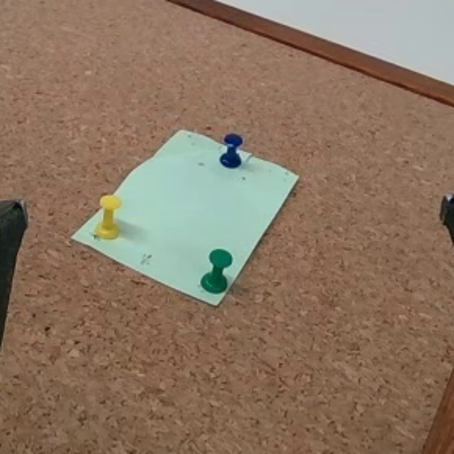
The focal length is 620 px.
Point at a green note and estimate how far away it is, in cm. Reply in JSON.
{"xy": [190, 208], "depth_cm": 20.9}
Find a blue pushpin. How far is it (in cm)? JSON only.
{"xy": [232, 158], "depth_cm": 23.2}
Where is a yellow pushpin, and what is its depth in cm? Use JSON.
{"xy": [110, 202], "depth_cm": 19.3}
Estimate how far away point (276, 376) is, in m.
0.159
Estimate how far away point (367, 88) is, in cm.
29.6
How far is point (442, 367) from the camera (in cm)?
16.7
